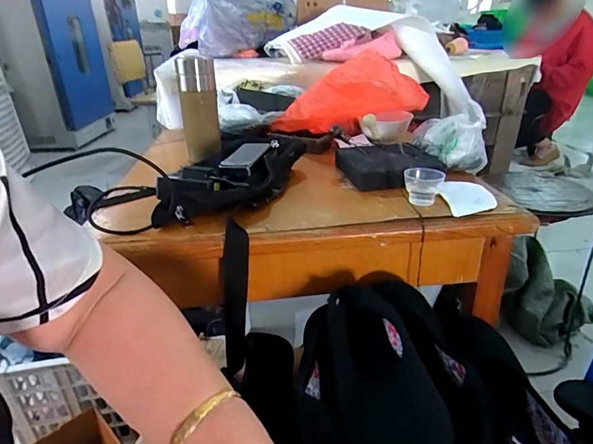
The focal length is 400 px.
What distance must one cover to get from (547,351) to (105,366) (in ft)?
3.684

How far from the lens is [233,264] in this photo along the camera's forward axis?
1.686ft

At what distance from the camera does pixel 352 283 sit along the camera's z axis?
555 mm

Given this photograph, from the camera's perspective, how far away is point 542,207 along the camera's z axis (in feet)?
2.904

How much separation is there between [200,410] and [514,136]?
1214mm

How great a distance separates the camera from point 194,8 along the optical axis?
5.085 feet

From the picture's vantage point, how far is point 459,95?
3.527ft

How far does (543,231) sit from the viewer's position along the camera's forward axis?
147.6 centimetres

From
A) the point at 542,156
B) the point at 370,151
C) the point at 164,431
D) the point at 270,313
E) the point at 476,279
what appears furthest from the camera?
the point at 542,156

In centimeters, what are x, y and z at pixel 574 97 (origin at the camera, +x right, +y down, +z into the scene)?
(148.6, -66.3, 206.2)

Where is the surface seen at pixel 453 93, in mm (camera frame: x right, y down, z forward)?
(436, -356, 1080)

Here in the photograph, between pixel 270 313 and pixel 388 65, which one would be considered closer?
pixel 388 65

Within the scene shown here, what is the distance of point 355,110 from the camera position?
0.794 metres

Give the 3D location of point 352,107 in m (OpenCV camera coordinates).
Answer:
(0.113, -0.230, 0.788)

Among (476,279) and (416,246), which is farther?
(476,279)

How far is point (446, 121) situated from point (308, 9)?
82.0 cm

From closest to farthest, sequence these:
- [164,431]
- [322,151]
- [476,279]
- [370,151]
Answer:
1. [164,431]
2. [476,279]
3. [370,151]
4. [322,151]

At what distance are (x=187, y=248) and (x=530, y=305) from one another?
0.988 m

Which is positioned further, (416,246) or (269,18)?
(269,18)

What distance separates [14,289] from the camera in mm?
245

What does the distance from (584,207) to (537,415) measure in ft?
2.008

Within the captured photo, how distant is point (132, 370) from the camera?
0.971 ft

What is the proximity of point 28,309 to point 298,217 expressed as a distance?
0.334m
